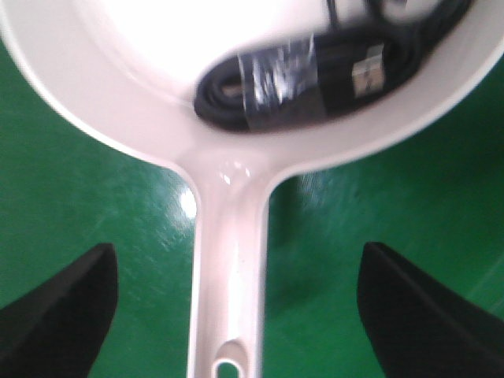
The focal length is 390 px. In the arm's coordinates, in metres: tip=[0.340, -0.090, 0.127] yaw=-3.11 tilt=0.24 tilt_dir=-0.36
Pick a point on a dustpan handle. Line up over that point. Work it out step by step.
Dustpan handle: pixel (229, 268)
Where the gripper would land: (259, 225)
Offset right in the image ≈ -0.012 m
Offset up in the image ≈ -0.021 m
Image right, in the arm's axes = (cos(yaw), sin(yaw)) = (cos(-3.11), sin(-3.11)) = (-1.000, -0.032)
Image up, in the arm's axes = (-sin(yaw), cos(yaw)) = (0.032, -1.000)
Move = offset right * image right + offset up * image up = -0.012 * (-1.000, -0.032) + (-0.021) * (0.032, -1.000) = (0.011, 0.021) m
New position = tip + move = (0.340, -0.090) + (0.011, 0.021) = (0.351, -0.069) m
Length of the move = sqrt(0.011^2 + 0.021^2) = 0.024 m
Lined up already (within 0.02 m)? 0.024 >= 0.02, so no
